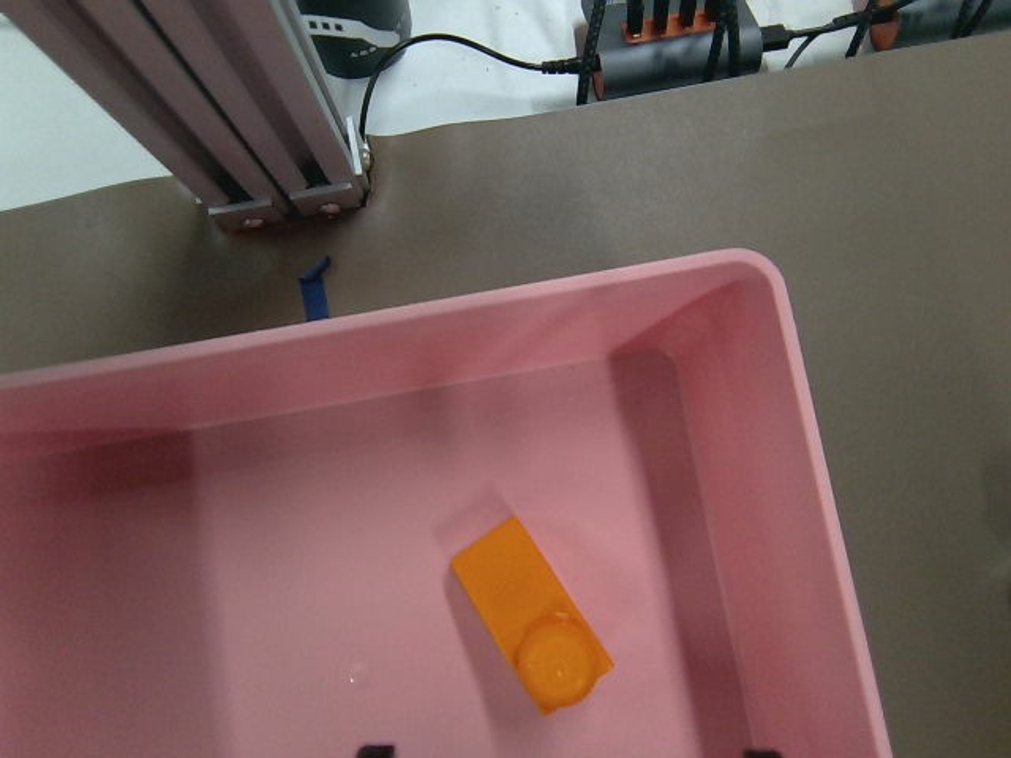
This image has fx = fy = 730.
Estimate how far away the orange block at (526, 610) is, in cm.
27.2
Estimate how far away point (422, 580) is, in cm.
30.1
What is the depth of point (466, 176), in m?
0.33
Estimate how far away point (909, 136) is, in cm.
33.3
